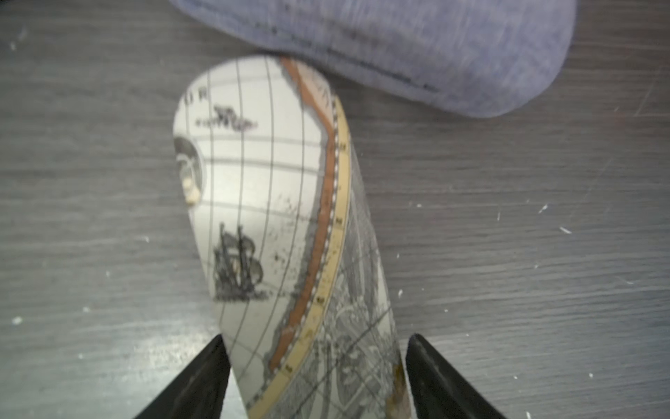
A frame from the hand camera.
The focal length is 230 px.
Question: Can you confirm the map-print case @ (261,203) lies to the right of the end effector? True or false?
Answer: False

